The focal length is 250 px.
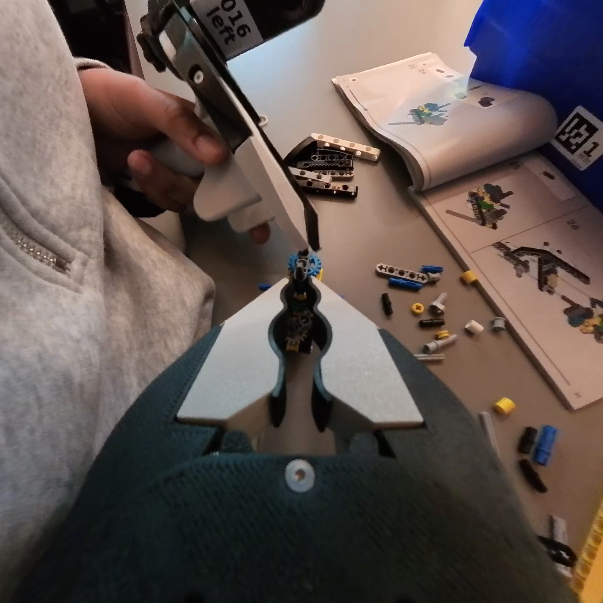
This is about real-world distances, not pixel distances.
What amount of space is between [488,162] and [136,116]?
0.871 ft

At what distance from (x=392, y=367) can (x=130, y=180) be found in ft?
0.69

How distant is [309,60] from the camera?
0.30 meters

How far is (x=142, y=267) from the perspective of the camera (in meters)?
0.15

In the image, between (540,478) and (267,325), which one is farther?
(540,478)

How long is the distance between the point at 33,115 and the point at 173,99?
72 millimetres

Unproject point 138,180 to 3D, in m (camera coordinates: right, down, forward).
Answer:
(-0.107, -0.079, 0.166)

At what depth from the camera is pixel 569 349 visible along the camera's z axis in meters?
0.17

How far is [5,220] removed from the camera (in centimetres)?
8.2

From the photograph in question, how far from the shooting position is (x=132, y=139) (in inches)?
6.57

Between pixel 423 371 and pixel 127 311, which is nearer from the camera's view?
pixel 423 371

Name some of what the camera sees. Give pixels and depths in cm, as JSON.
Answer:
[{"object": "blue bin", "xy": [538, 49], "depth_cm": 20.3}, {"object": "grey sweater", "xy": [65, 293], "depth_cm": 9.0}, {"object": "open instruction booklet", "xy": [489, 228], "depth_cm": 20.6}, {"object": "blue gear", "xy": [315, 263], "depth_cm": 16.3}]

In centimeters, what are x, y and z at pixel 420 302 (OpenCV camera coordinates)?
(9.0, 0.1, 19.1)

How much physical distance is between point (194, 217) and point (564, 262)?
30.3cm

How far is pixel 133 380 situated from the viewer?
0.423 ft

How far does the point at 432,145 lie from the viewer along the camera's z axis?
208mm

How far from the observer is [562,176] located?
22.0cm
